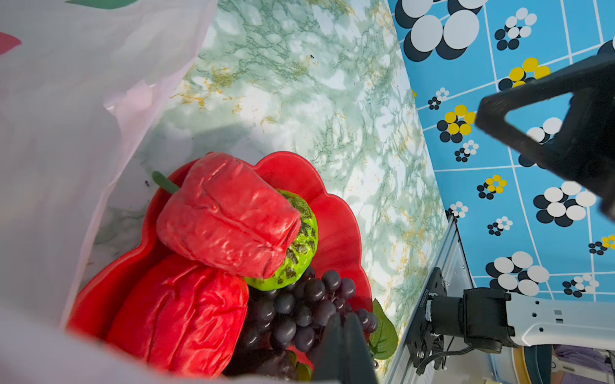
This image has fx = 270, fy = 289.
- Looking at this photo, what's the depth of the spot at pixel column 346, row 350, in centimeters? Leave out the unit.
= 7.6
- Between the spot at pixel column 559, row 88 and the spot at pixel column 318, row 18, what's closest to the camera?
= spot at pixel column 559, row 88
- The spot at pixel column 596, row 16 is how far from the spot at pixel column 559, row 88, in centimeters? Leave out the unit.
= 59.1
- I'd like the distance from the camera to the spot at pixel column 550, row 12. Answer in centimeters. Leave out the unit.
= 46.9
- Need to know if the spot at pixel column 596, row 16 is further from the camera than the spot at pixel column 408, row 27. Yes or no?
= no
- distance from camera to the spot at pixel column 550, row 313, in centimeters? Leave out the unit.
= 37.6
